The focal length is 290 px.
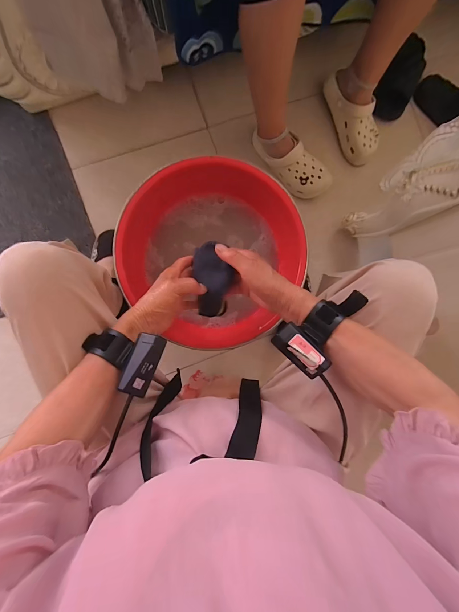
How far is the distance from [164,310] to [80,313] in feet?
0.327

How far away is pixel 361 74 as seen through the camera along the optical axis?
28.51 inches

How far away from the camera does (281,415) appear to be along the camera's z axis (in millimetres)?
395

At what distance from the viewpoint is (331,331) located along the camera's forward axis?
349 mm

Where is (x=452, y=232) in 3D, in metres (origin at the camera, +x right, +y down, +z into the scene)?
(0.429, -0.141, 0.555)

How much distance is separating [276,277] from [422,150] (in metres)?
0.379

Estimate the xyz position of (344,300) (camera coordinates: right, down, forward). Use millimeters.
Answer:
(143, -7, 357)

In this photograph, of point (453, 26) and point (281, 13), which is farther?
point (453, 26)

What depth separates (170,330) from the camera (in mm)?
560

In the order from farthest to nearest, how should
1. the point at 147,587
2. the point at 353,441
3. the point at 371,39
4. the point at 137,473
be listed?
the point at 371,39 > the point at 353,441 > the point at 137,473 > the point at 147,587

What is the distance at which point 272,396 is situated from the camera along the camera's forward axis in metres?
0.442

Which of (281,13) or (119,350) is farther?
(281,13)

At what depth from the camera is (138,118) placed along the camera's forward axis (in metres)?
0.761

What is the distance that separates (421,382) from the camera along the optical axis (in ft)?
0.960

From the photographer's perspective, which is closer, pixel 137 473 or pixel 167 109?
pixel 137 473

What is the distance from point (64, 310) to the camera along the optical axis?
0.335m

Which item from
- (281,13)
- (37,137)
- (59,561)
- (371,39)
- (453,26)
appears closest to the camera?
(59,561)

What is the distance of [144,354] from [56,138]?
2.476 feet

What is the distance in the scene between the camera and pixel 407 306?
349mm

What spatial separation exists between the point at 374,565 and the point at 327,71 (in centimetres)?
104.0

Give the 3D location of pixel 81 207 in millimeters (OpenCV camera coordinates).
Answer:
(-391, -260, 765)

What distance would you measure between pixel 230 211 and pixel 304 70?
56.8 centimetres

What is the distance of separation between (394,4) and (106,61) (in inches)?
24.69
